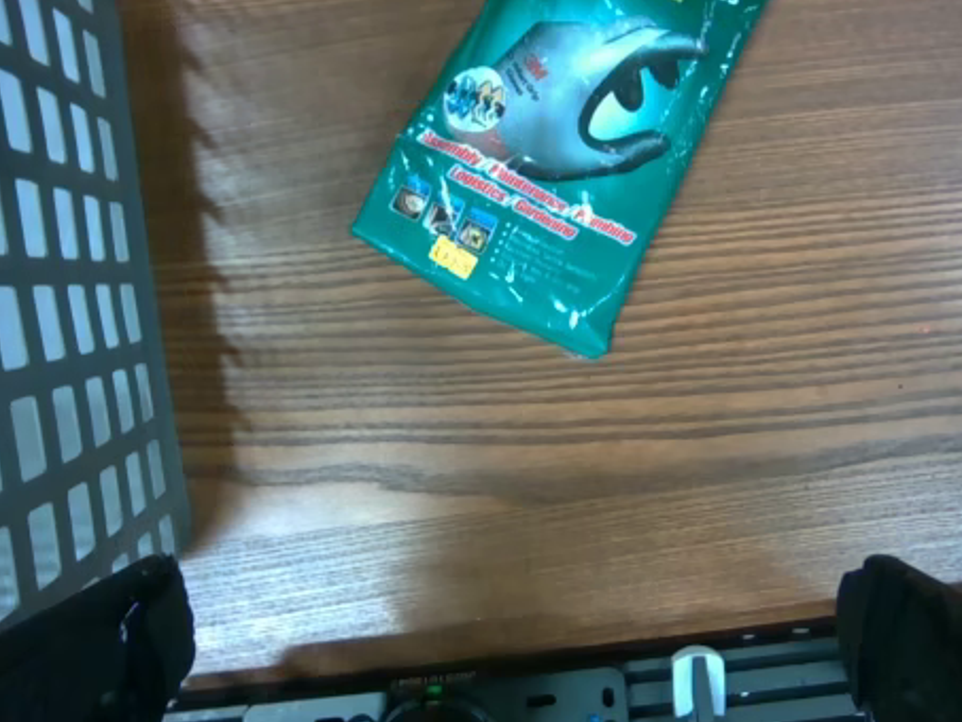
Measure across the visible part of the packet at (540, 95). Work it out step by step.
True size ~ 12.6 cm
Edges: (452, 54), (687, 164)
Apparent size = sqrt((687 - 452)**2 + (164 - 54)**2) = 259 px
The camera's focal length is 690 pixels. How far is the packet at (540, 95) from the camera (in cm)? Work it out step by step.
Distance from the camera = focal length * true size / apparent size = 690 * 12.6 / 259 = 33.6 cm
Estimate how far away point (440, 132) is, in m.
0.331
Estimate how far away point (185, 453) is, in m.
0.363
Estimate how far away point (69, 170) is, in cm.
26.2
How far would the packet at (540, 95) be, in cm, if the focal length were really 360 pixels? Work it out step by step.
Distance from the camera = focal length * true size / apparent size = 360 * 12.6 / 259 = 17.5 cm
